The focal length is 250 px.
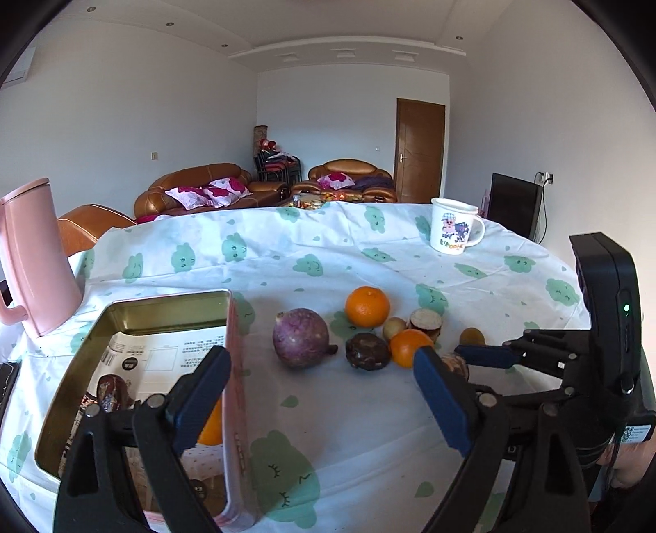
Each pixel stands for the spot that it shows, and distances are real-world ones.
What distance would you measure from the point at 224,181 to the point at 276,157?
56.33 inches

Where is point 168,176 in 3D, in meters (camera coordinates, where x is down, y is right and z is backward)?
(-1.168, -1.702, -2.250)

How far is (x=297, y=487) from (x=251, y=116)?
16.528 feet

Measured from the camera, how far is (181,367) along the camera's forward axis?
7.56 inches

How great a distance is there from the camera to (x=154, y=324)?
227 mm

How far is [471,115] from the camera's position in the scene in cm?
236.0

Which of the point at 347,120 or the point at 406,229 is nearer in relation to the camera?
the point at 406,229

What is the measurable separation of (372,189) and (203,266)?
336.9cm

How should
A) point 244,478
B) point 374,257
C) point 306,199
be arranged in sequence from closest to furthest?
1. point 244,478
2. point 374,257
3. point 306,199

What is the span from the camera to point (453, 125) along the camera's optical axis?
10.318 ft

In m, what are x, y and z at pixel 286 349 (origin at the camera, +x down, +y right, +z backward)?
(0.052, -0.026, -0.184)

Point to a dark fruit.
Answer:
(109, 393)

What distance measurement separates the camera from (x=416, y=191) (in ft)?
13.224

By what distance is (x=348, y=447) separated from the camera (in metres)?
0.139

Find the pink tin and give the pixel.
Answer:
(235, 370)

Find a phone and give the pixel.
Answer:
(6, 389)

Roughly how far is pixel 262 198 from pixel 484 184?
269.6cm

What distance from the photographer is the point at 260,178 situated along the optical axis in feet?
13.000

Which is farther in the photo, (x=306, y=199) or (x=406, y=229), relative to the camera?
(x=306, y=199)

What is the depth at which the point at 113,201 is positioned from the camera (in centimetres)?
174.5

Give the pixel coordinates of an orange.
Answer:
[210, 429]
